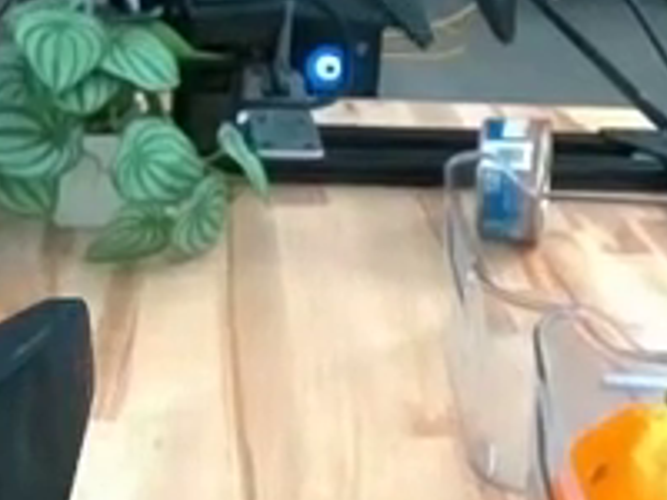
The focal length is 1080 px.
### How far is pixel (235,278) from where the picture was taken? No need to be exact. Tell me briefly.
Close to 69 cm.

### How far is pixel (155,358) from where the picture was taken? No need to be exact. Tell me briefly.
Close to 60 cm.

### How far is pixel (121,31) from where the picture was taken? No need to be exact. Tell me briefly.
Close to 67 cm.

